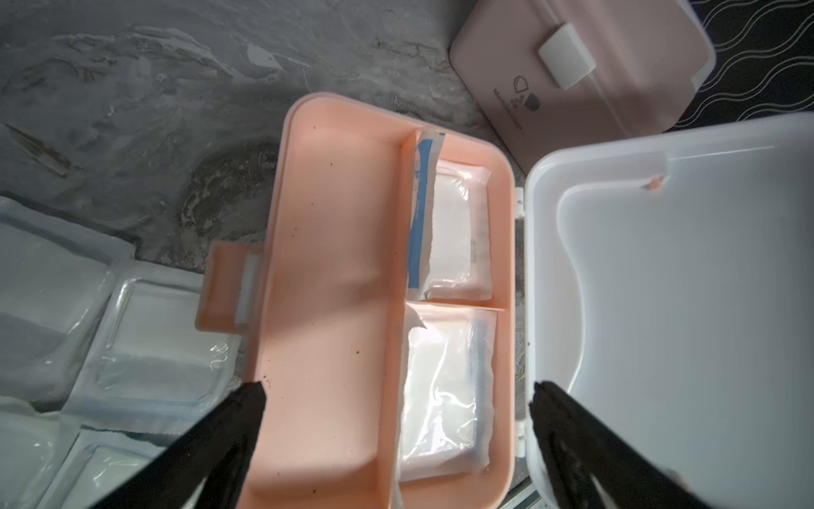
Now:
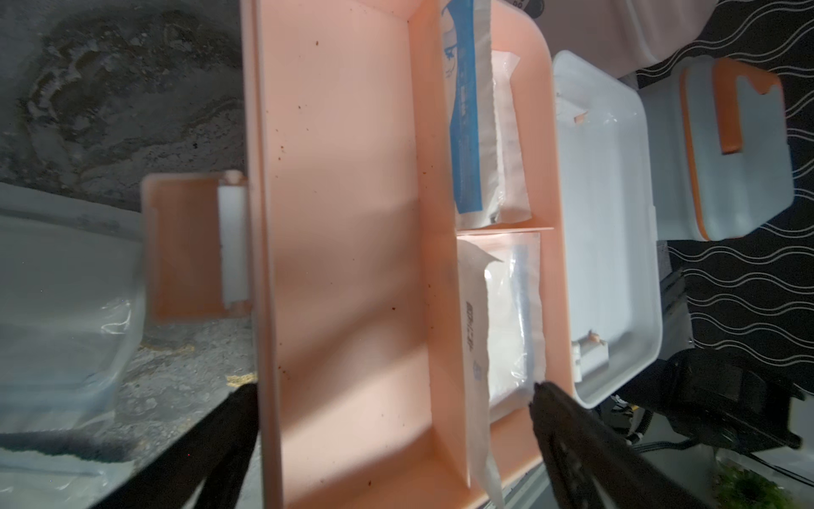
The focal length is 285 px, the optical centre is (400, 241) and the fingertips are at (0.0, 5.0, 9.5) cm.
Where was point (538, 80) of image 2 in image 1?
[503, 189]
